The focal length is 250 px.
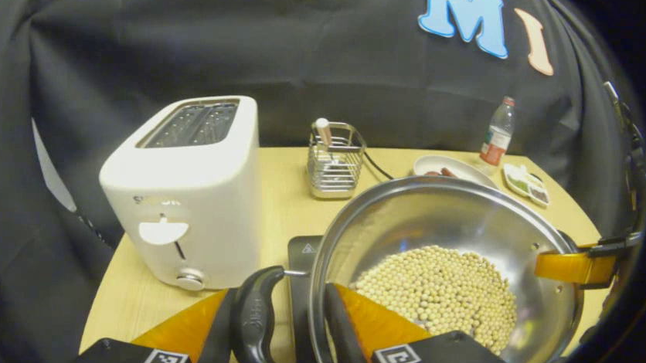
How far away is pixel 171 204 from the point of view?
0.501 feet

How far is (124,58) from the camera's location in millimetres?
316

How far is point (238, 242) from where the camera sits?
204mm

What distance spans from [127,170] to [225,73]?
367 millimetres

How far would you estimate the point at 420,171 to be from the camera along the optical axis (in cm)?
49.6

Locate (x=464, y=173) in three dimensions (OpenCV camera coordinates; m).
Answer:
(0.348, -0.022, 0.531)

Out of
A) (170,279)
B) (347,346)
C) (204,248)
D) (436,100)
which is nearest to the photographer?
(347,346)

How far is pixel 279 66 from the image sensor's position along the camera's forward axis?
0.444 meters

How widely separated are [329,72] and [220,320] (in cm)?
51.5

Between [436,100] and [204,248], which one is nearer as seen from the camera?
[204,248]

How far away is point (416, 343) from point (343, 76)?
53.1 centimetres

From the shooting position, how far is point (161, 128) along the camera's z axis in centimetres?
22.1

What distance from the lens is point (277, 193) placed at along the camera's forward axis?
0.411m

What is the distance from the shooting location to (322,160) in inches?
17.19

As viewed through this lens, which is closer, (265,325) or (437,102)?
(265,325)

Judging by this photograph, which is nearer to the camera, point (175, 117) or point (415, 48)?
point (175, 117)

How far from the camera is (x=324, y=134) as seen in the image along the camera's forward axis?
0.324m

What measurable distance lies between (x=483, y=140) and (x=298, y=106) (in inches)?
24.83

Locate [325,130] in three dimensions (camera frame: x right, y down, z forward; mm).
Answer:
(5, -76, 317)

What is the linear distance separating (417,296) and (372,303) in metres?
0.109

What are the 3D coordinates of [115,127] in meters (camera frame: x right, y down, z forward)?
(-0.454, -0.143, 0.395)

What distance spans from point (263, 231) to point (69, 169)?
58.3cm

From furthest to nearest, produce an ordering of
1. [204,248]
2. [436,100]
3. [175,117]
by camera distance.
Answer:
[436,100], [175,117], [204,248]
